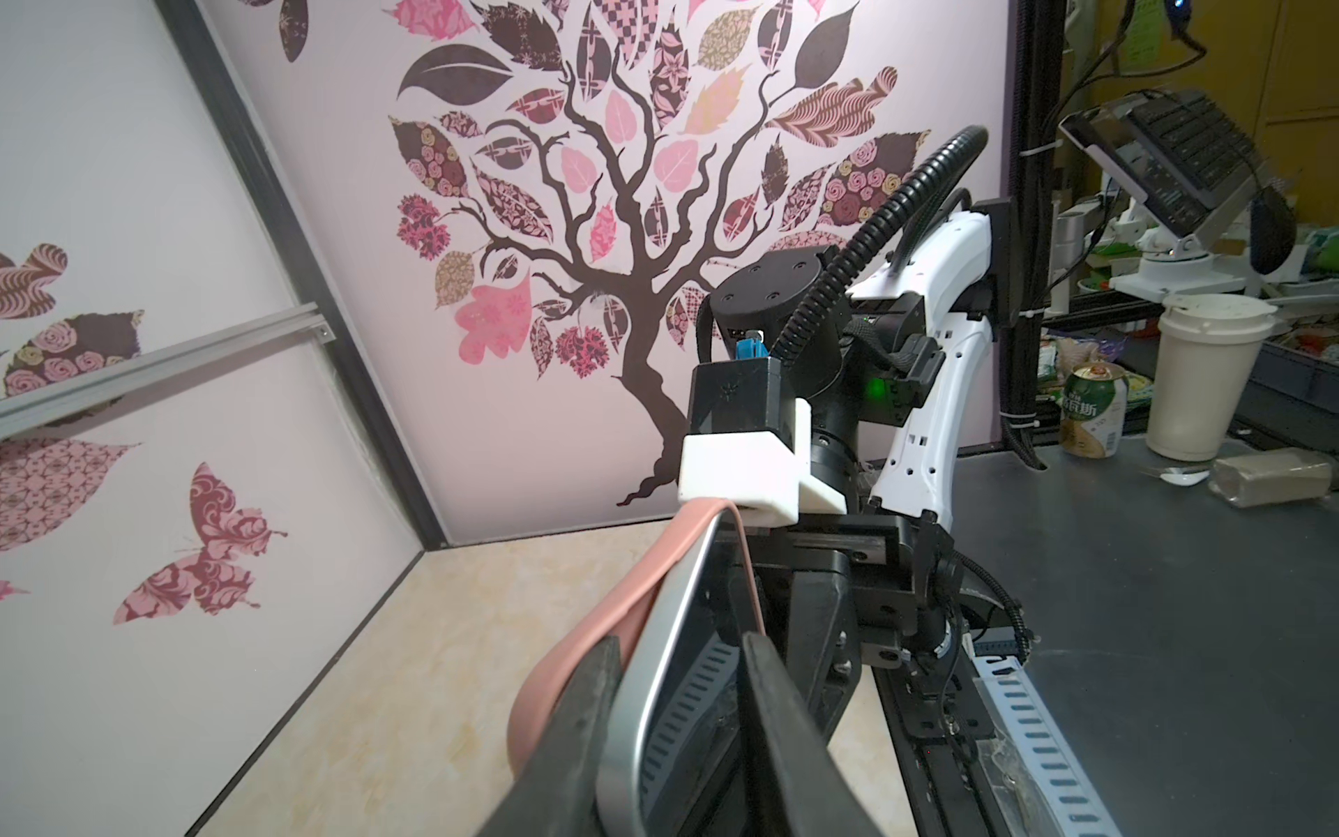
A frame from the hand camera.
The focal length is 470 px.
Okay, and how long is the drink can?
122 mm
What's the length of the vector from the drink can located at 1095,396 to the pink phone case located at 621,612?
763 mm
